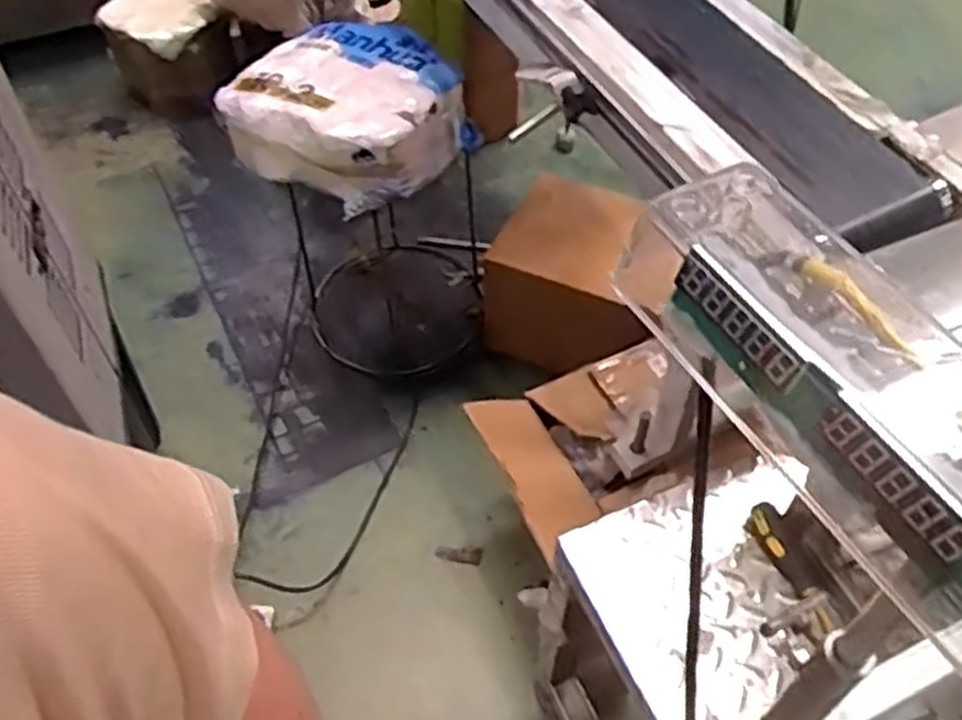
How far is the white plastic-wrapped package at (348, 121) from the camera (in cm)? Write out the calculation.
Opposite edges: (246, 167), (448, 62)
True size ≈ 37.6 cm
Size in the image = √((448 - 246)² + (167 - 62)²) = 228 px
Focal length ≈ 880 px
Depth = focal length · true size / size in the image = 880 · 37.6 / 228 = 145.1 cm
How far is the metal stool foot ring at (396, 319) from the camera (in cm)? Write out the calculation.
Opposite edges: (312, 311), (479, 311)
True size ≈ 34.4 cm
Size in the image = 479 - 312 = 167 px
Depth = focal length · true size / size in the image = 880 · 34.4 / 167 = 181.3 cm
